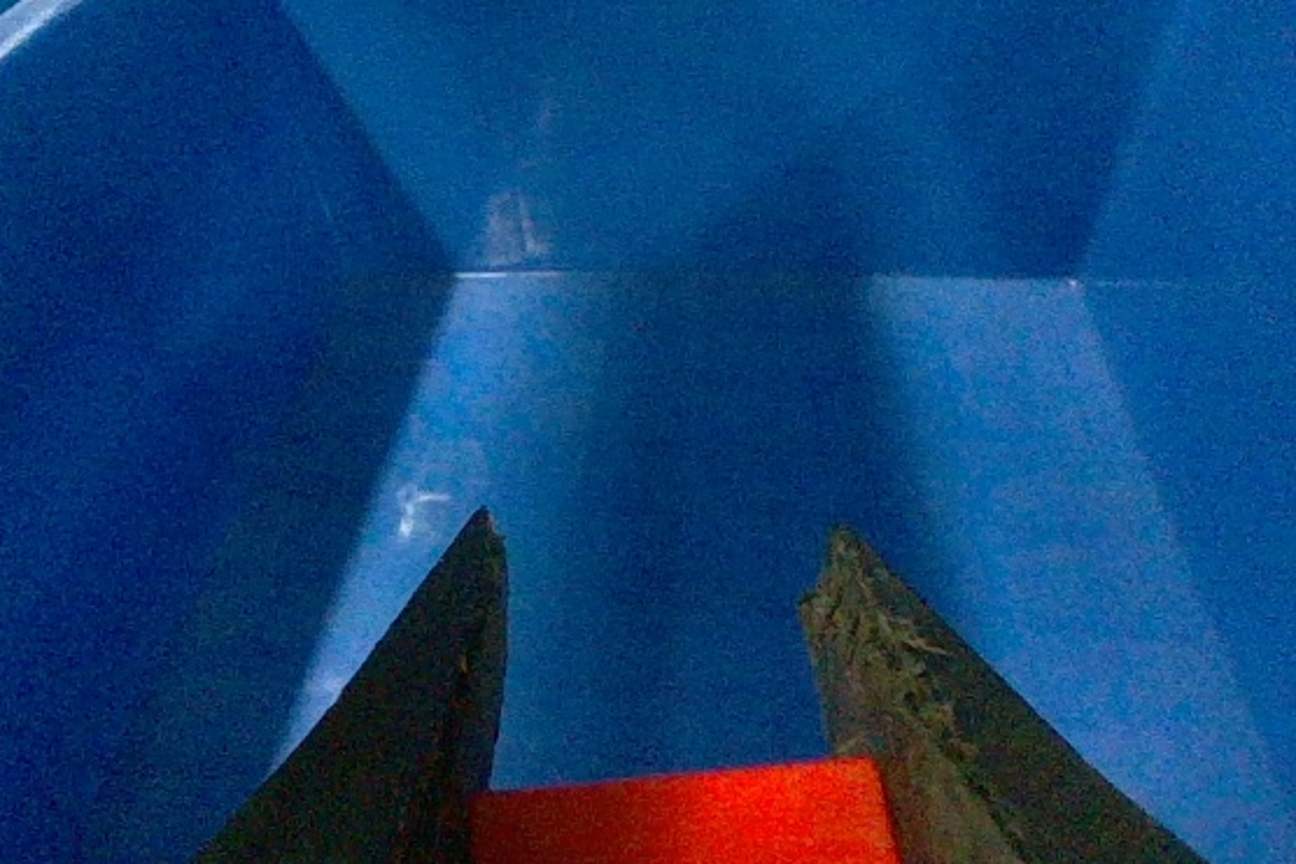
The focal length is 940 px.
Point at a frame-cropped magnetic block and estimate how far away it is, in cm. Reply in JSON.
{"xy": [688, 818], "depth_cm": 7.1}
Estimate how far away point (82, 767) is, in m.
0.261
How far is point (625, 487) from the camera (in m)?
0.329
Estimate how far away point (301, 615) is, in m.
0.303
